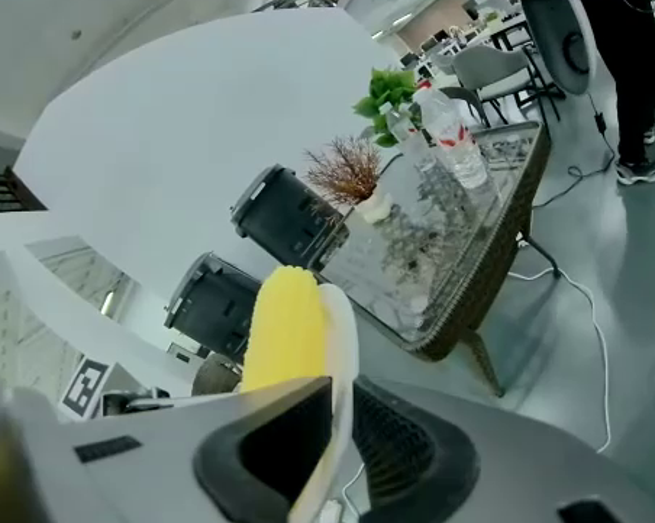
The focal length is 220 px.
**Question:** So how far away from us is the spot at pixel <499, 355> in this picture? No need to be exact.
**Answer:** 2 ft

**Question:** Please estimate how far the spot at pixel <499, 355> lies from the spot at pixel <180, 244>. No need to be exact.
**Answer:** 8 ft

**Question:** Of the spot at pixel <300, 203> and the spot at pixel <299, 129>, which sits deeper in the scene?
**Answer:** The spot at pixel <299, 129>

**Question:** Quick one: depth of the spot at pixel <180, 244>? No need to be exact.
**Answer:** 6 ft

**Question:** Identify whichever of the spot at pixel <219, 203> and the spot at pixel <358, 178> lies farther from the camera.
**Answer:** The spot at pixel <219, 203>

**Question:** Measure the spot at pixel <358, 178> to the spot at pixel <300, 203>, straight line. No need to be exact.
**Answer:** 3 ft

